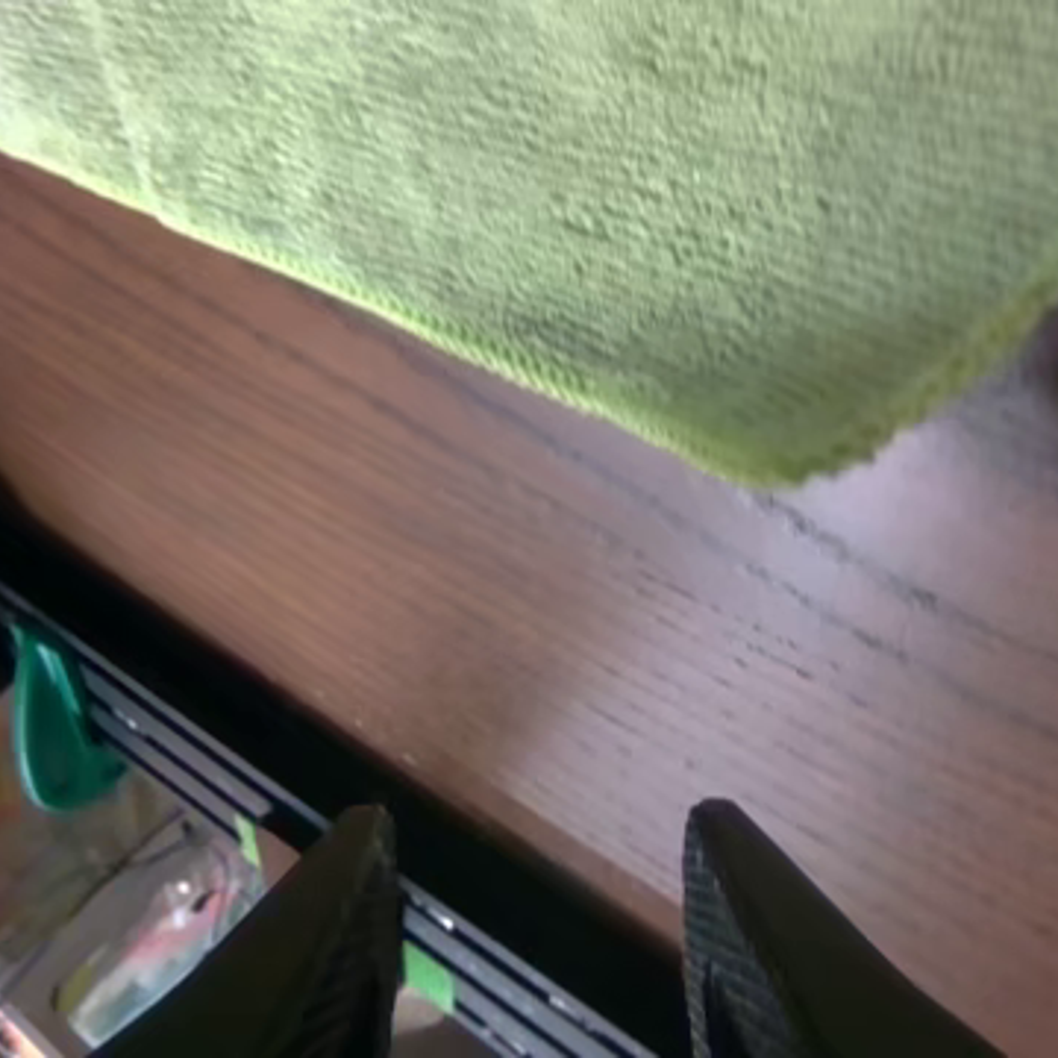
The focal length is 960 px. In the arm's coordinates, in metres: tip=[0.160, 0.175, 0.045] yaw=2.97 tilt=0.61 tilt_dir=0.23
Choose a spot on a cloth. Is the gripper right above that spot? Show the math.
Cloth: at (730, 210)
Spot straight below the gripper: (768, 543)
Error right in the image ~ -0.011 m
Error up in the image ~ 0.047 m
Image right, in the arm's axes = (cos(yaw), sin(yaw)) = (cos(2.97), sin(2.97)) = (-0.985, 0.171)
Image up, in the arm's axes = (-sin(yaw), cos(yaw)) = (-0.171, -0.985)
Move = error right * image right + error up * image up = -0.011 * (-0.985, 0.171) + 0.047 * (-0.171, -0.985) = (0.003, -0.048) m
New position = tip + move = (0.160, 0.175) + (0.003, -0.048) = (0.163, 0.127) m
Length of the move = sqrt(0.003**2 + (-0.048)**2) = 0.048 m
Lined up (within 0.02 m)? 0.048 >= 0.02, so no
